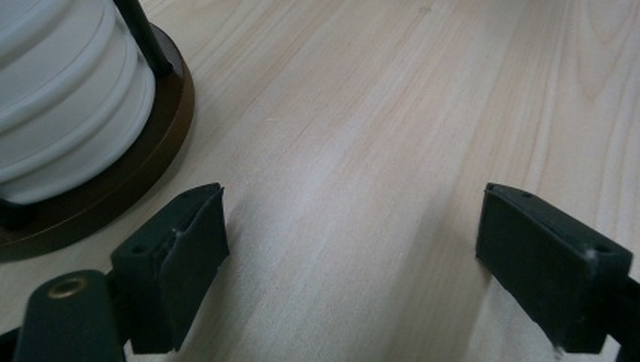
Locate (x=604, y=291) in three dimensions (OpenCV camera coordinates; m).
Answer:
(0.053, 0.021, 0.061)

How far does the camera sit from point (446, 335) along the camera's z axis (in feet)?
0.311

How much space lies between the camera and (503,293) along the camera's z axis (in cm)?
10.1

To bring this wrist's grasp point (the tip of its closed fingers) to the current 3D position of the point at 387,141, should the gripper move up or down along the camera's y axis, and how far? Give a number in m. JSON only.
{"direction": "up", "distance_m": 0.023}

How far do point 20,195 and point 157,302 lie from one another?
0.065 meters

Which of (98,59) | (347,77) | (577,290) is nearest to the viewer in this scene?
(577,290)

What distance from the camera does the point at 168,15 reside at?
0.531 feet

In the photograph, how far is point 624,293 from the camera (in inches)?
2.37

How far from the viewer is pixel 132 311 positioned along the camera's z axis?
0.205ft

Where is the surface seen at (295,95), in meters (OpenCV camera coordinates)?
(-0.011, -0.036, 0.138)

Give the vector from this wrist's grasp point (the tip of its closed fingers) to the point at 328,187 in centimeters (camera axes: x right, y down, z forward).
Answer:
(-0.7, -0.5, 0.4)

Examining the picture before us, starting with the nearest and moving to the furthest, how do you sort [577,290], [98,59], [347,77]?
[577,290] < [98,59] < [347,77]

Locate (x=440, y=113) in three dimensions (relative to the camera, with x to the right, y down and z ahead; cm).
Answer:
(4.9, -2.8, 13.4)

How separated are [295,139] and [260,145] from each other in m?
0.013

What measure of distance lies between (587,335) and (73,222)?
13.3 centimetres

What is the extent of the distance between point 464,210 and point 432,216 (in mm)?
12

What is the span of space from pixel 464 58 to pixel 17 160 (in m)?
0.168

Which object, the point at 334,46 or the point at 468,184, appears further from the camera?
the point at 334,46

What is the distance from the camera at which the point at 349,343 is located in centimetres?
9.3

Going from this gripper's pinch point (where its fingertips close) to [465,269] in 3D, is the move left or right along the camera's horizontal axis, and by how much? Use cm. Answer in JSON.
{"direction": "right", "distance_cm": 3.7}

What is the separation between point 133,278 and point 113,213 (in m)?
0.057

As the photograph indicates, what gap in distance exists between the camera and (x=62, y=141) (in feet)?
0.290

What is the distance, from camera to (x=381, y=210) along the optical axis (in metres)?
0.113

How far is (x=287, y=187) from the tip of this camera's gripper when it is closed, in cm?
2.2

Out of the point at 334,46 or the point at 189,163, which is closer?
the point at 189,163

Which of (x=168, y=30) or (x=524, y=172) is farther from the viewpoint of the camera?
(x=168, y=30)

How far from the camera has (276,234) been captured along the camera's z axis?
4.27 inches
